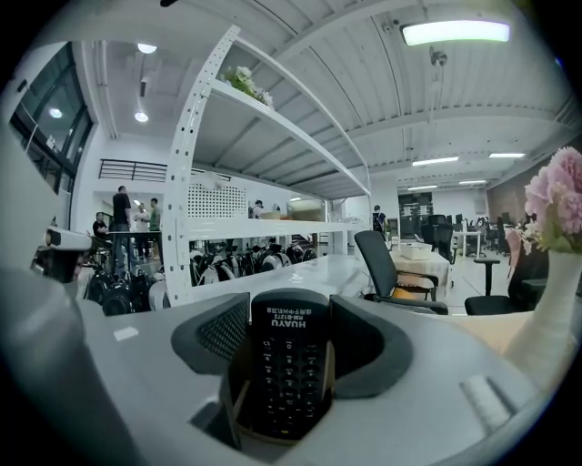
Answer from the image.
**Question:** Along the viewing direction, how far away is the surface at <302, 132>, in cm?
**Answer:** 56.4 cm

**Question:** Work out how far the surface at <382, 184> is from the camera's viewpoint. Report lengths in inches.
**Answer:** 166.4 in

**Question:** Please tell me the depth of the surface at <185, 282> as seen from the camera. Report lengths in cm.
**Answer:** 23.7 cm

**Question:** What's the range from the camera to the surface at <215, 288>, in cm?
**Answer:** 76.1 cm

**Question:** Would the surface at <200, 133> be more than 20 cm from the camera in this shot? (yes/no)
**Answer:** yes

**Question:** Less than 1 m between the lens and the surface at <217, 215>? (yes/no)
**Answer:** yes

